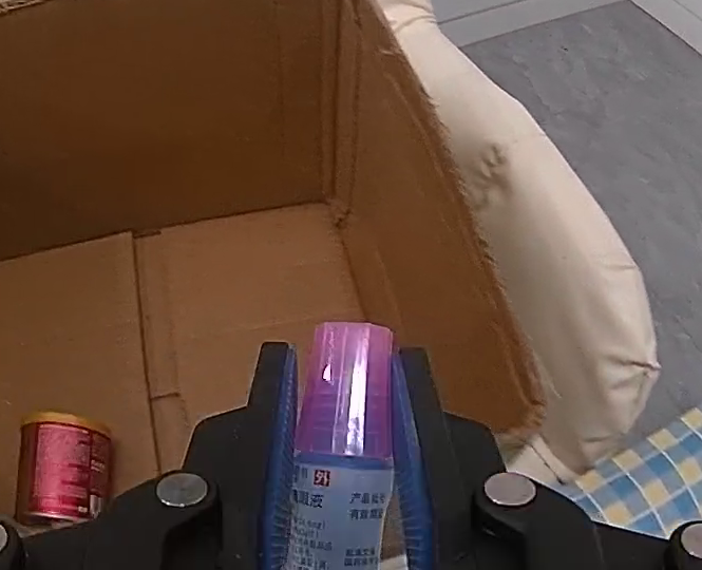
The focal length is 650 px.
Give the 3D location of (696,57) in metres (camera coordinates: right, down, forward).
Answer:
(0.802, -0.497, 1.279)

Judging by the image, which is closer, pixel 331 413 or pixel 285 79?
pixel 331 413

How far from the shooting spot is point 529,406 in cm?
18.9

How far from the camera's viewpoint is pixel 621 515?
1.063 feet

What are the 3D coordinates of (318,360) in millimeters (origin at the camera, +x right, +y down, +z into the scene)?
(-6, 14, 120)

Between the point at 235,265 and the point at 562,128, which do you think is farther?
the point at 562,128

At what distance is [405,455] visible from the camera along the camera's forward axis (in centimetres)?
9.8

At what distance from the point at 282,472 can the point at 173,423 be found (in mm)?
323

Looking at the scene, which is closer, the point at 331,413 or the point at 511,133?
the point at 331,413

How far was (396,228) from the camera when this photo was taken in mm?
355

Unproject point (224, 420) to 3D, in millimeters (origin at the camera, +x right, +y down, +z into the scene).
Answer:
(-19, 21, 99)

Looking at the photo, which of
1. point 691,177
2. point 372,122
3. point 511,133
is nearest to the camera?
point 372,122

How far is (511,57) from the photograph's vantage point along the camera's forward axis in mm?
1266

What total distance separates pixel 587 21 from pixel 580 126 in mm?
380

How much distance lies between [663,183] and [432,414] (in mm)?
1134

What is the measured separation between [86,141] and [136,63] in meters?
0.069

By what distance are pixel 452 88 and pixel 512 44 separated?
98.7 centimetres

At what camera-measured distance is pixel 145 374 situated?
412 millimetres

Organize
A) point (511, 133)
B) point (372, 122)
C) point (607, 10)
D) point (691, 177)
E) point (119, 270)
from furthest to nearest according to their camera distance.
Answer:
point (607, 10), point (691, 177), point (119, 270), point (511, 133), point (372, 122)

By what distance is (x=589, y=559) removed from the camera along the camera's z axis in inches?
2.69

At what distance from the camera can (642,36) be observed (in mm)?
1320

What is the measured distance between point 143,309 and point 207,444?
0.365 metres

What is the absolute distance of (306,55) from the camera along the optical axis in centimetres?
37.2
